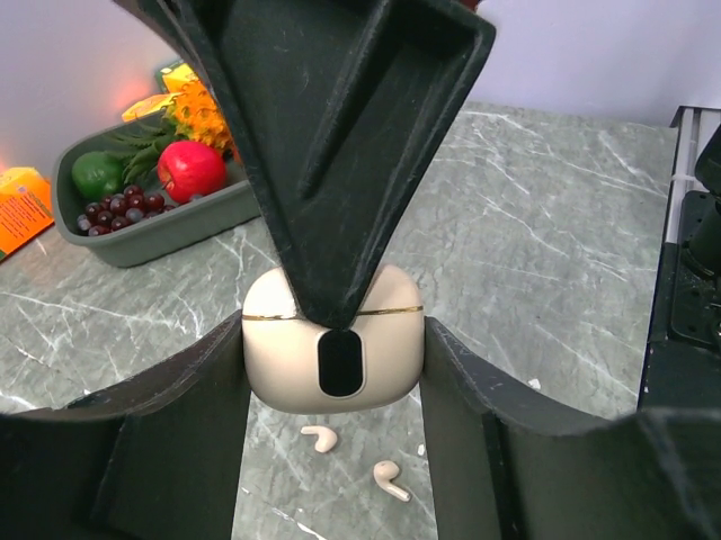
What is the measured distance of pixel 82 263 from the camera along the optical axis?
52.0 cm

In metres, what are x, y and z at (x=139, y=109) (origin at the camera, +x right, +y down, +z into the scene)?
(-0.345, -0.256, 0.685)

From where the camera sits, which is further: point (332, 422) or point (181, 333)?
point (181, 333)

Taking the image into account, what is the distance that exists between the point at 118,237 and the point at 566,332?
0.440 meters

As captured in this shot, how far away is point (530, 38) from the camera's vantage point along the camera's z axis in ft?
1.984

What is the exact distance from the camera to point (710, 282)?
38.4 cm

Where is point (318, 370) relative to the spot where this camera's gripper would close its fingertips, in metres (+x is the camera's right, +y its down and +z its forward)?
(-0.005, 0.009, -0.030)

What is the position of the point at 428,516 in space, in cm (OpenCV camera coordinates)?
(4.7, 16.6, 29.8)

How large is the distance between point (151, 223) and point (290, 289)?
15.39 inches

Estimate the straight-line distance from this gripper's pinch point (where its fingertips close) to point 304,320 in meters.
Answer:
0.032

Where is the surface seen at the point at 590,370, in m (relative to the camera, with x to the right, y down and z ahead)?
(0.187, 0.079, 0.354)

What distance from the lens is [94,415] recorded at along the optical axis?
6.3cm

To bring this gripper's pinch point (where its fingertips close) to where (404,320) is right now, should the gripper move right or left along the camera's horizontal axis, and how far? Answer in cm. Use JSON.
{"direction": "right", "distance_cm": 1.9}

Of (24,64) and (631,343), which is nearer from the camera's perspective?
(631,343)

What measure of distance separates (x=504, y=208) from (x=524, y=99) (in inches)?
10.73

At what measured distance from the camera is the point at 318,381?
120 millimetres

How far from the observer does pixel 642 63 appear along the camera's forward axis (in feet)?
1.850

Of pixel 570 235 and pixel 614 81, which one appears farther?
pixel 614 81

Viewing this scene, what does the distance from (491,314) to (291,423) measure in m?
0.200

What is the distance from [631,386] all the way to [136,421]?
376 millimetres

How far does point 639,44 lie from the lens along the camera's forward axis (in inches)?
21.71

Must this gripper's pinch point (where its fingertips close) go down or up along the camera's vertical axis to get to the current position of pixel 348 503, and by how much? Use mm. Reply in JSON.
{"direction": "down", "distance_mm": 146}

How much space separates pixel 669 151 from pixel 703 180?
22.2 cm

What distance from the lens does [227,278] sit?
0.475 meters

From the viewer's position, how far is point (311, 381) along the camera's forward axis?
0.120 metres

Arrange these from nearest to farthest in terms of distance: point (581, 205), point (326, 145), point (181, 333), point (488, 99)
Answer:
point (326, 145), point (181, 333), point (581, 205), point (488, 99)

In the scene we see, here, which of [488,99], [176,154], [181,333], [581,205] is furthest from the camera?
[488,99]
